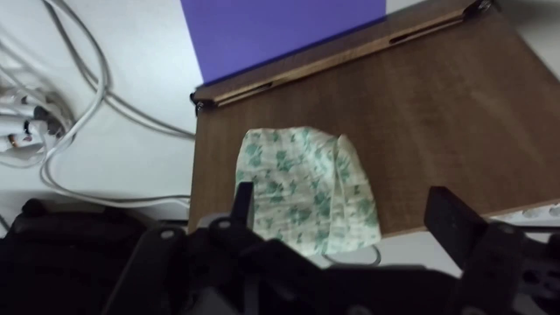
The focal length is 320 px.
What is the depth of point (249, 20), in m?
0.422
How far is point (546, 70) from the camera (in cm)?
30.6
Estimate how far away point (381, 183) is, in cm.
30.7
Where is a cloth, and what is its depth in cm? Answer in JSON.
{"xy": [302, 188], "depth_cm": 32.8}
